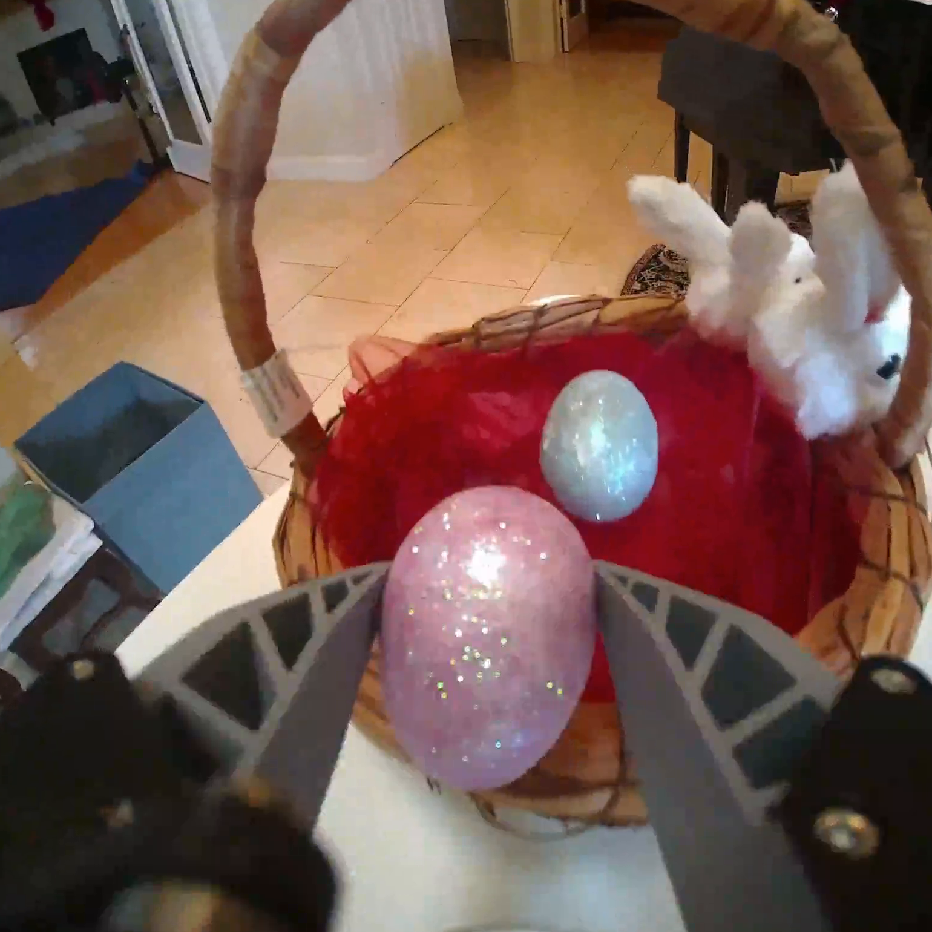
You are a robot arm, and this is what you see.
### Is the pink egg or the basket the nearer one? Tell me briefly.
The pink egg, by the look of it.

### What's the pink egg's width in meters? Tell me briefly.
0.043 m or so.

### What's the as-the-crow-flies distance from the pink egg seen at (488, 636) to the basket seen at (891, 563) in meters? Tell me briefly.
About 0.143 m, straight-line.

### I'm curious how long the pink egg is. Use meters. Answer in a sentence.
I make the pink egg about 0.061 m.

